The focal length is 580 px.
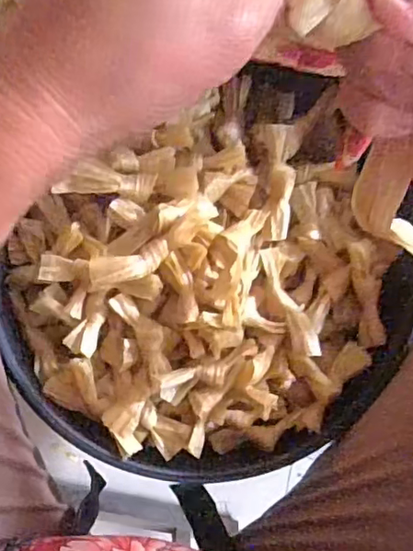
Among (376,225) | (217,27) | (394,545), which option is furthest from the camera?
(394,545)

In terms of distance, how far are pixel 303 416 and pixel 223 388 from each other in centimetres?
6.9

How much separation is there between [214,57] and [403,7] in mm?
61

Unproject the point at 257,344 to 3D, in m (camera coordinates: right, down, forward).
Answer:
(0.036, 0.051, 0.425)

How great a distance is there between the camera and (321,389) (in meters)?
0.428

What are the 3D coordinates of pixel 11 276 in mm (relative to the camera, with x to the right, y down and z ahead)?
(-149, 1, 439)

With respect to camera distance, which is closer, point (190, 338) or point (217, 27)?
point (217, 27)

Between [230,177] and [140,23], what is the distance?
0.256 meters

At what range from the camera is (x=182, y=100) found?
7.74 inches

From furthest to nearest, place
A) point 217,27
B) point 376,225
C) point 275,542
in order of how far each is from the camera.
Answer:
point 275,542 > point 376,225 > point 217,27

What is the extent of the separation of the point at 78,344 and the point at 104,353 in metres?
0.031

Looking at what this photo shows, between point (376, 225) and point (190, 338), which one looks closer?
point (376, 225)

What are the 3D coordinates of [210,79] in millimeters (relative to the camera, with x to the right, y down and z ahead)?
(0, -60, 198)

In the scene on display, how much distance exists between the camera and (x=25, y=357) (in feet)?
1.399

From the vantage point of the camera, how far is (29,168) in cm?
19.5

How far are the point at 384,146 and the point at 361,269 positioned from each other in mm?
192

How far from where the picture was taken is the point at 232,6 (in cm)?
18.8

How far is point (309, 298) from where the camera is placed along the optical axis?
460 mm

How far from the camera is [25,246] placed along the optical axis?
43.7 cm

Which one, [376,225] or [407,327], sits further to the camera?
[407,327]

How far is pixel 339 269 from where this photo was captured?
45.8cm

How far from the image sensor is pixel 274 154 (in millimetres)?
441

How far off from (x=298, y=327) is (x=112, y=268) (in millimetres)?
142
